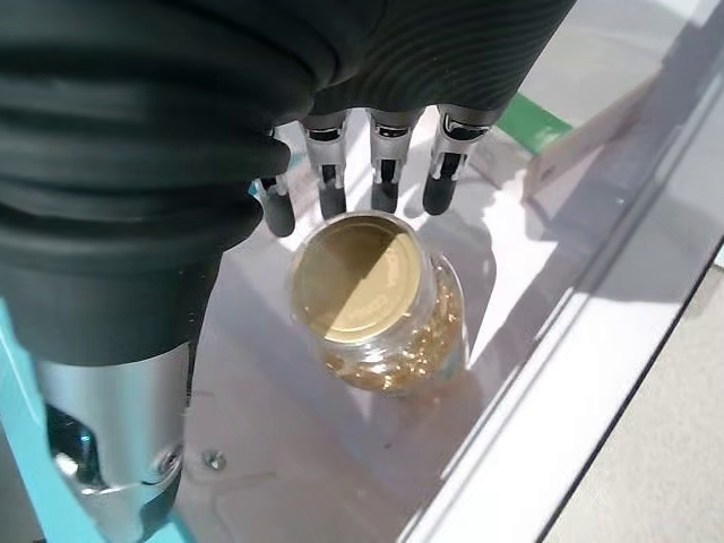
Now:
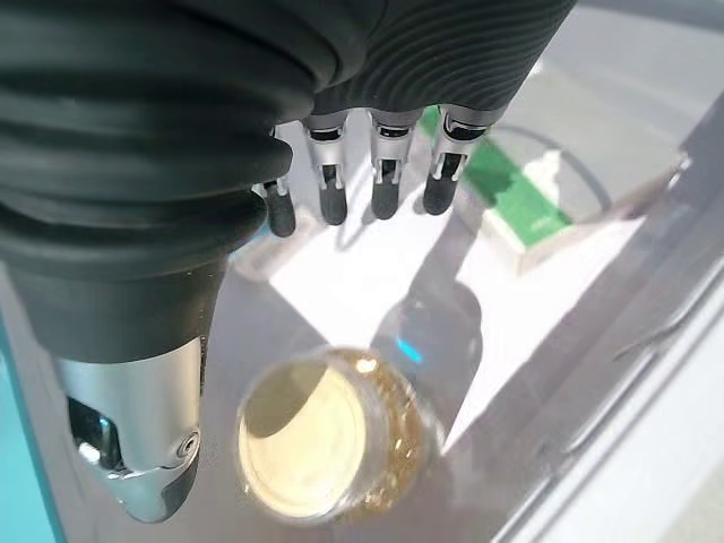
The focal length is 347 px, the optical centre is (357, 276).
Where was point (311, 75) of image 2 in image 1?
on the gripper
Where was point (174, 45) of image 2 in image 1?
on the gripper
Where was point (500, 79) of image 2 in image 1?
on the gripper
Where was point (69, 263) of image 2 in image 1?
on the gripper
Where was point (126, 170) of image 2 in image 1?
on the gripper
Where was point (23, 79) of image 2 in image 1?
on the gripper
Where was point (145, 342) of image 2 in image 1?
on the gripper
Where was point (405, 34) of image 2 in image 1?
on the gripper
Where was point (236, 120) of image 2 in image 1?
on the gripper
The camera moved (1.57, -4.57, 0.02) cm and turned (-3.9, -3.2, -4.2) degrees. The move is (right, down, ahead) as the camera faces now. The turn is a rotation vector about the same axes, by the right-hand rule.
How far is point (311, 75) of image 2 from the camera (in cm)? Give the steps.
In image 1: it moves with the camera, so can't triangulate
Depth by eye ≈ 5.8 cm
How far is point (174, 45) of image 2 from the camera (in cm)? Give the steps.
In image 1: it moves with the camera, so can't triangulate
Depth by eye ≈ 4.0 cm
